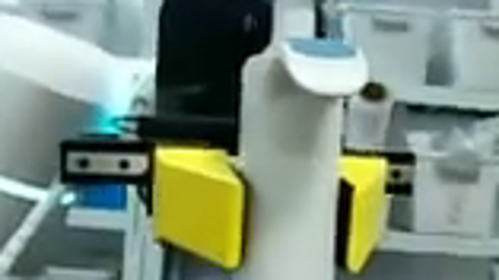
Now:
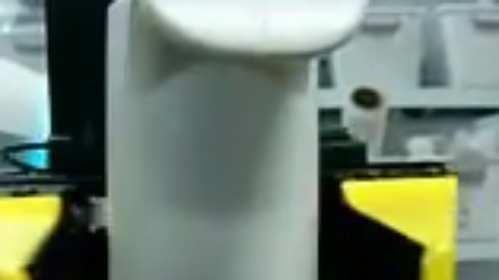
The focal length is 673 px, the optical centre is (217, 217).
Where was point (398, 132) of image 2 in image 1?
[401, 125]
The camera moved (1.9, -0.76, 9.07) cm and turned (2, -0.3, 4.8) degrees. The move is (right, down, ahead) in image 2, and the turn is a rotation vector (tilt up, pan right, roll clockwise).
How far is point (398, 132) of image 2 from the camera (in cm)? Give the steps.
Same point in image 1: (401, 125)
Lens distortion: too large to triangulate
Estimated depth ≈ 187.5 cm
